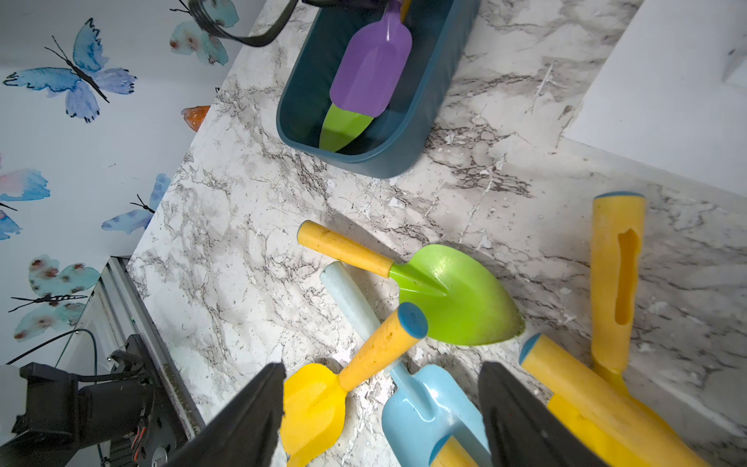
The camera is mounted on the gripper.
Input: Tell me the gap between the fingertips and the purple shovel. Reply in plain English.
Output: The purple shovel is 301 millimetres away.
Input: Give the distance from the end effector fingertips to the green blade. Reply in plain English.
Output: I estimate 269 millimetres.
